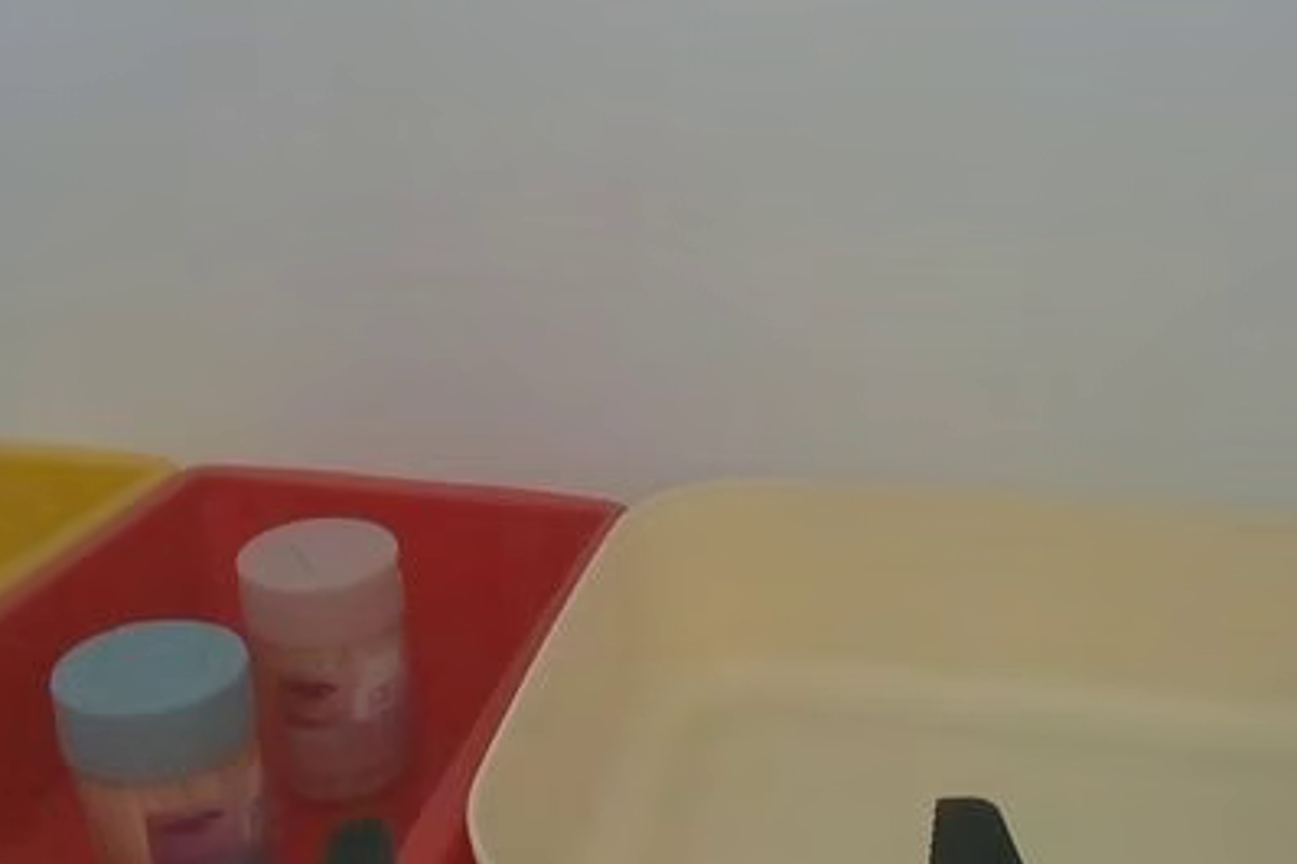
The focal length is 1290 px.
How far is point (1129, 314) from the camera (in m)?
0.449
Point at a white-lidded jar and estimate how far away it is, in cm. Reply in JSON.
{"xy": [324, 591], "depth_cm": 37.5}
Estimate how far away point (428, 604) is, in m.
0.476
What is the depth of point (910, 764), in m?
0.430
